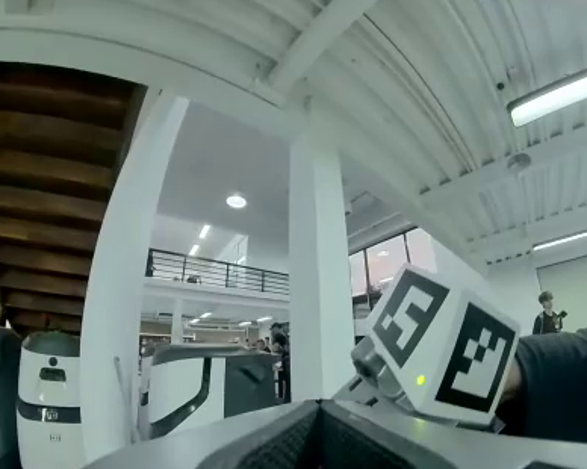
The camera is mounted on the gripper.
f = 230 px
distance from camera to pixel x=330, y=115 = 1.67 meters
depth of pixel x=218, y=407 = 0.91 meters
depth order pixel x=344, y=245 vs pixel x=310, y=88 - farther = pixel x=310, y=88
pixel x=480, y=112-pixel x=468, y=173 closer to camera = pixel x=480, y=112
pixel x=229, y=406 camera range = 0.94 meters
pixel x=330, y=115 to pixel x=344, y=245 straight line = 1.06 meters
